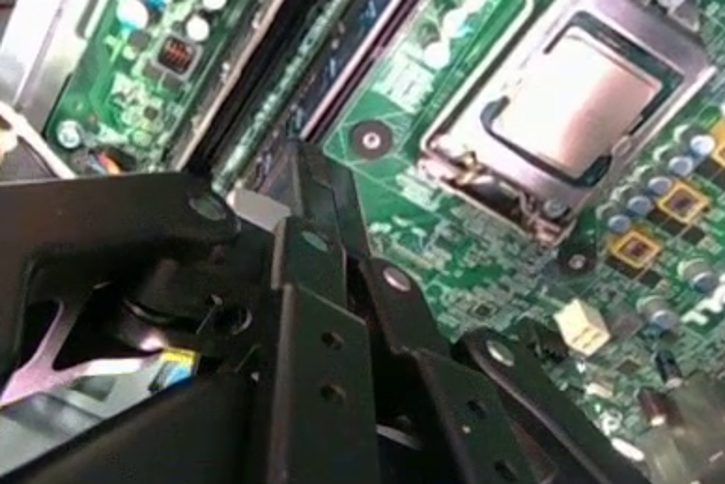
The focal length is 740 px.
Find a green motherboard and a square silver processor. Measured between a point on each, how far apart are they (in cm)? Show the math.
Green motherboard: at (598, 142), depth ≈ 19.7 cm
Square silver processor: at (561, 101), depth ≈ 19.1 cm
Difference across the image ≈ 1.6 cm
Depth difference = 19.7 - 19.1 = 0.6 cm
Total distance = √(difference across the image² + depth difference²) = √(1.6² + 0.6²) = 1.7 cm
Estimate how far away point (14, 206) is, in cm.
9.5
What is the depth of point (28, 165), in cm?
23.1
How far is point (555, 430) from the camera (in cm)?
10.8
